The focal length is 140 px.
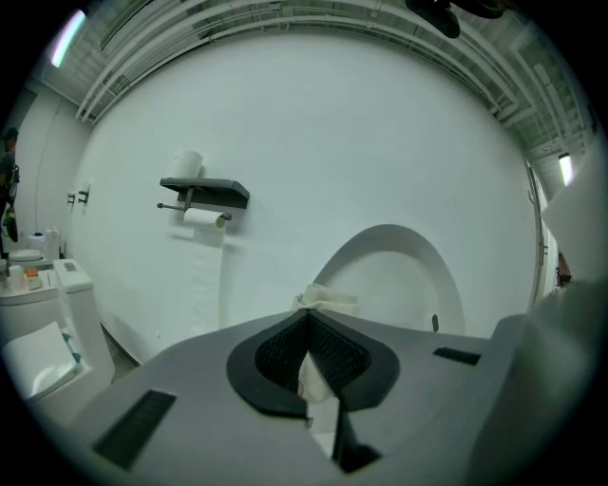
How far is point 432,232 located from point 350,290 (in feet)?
1.309

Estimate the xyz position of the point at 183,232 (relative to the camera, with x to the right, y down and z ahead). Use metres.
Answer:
(-0.403, -0.033, 0.394)

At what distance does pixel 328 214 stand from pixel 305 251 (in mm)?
121

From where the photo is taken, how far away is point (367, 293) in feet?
0.761

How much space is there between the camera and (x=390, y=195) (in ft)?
1.274

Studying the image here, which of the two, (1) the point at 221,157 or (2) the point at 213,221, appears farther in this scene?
(1) the point at 221,157

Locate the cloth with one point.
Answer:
[328,296]

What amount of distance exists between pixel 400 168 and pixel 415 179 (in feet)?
0.219

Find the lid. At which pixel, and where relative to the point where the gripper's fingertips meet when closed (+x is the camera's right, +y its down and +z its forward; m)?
(399,275), offset (0.175, 0.012, 0.133)

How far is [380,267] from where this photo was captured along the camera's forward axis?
244 millimetres

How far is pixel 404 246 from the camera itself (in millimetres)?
248

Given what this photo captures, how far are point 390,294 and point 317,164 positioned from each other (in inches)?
15.19

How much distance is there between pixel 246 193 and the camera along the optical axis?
36.9 cm

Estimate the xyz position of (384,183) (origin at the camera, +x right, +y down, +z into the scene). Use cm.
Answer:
(24.5, -18.0, 39.0)

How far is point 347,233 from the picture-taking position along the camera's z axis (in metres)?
0.387

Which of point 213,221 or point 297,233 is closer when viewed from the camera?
point 213,221

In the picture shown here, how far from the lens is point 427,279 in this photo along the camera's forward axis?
0.241 meters

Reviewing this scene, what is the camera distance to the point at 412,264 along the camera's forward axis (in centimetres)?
24.8

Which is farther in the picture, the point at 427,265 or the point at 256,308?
the point at 256,308
